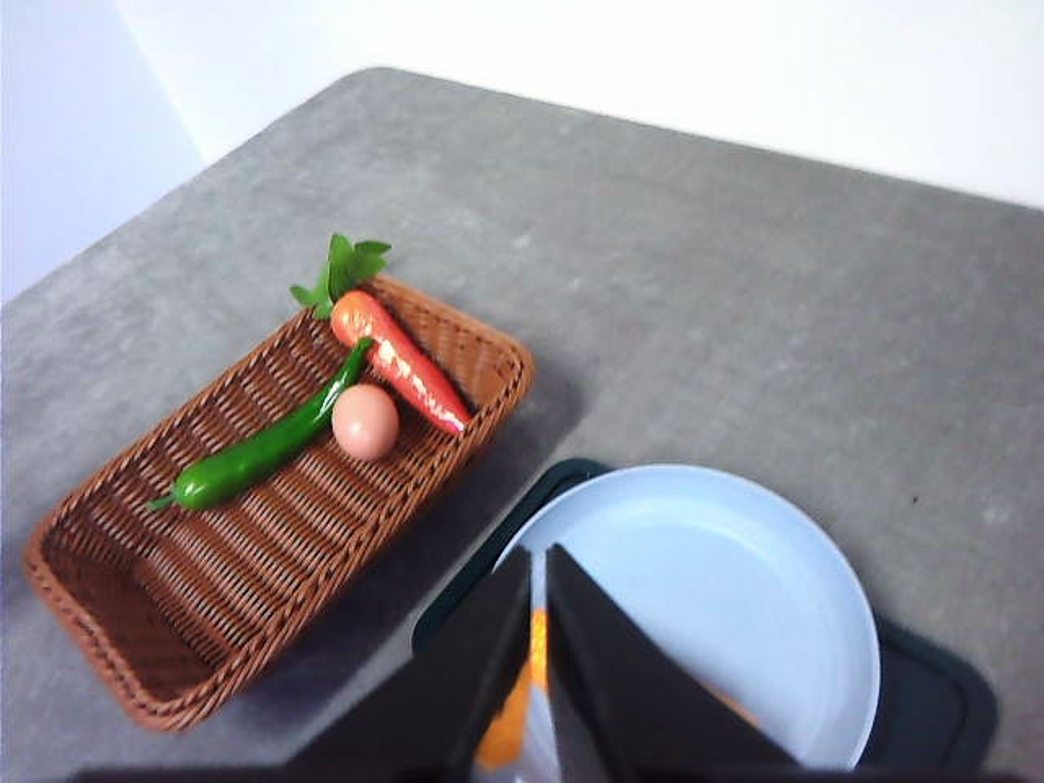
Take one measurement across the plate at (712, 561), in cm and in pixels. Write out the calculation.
Real size ≈ 18.1 cm
Opposite edges: (574, 487), (878, 687)
Apparent size = √((878 - 574)² + (687 - 487)²) = 364 px
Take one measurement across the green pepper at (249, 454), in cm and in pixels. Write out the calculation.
Real size ≈ 14.1 cm
Opposite edges: (181, 506), (359, 374)
Apparent size = √((359 - 181)² + (506 - 374)²) = 222 px
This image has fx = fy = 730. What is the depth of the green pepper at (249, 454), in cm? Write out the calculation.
Depth = focal length × real size / apparent size = 730 × 14.1 / 222 = 46.4 cm
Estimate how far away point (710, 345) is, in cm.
53.1
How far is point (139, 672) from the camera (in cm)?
37.8
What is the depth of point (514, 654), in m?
0.09
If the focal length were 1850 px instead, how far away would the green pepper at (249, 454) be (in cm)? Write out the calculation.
Depth = focal length × real size / apparent size = 1850 × 14.1 / 222 = 117.5 cm
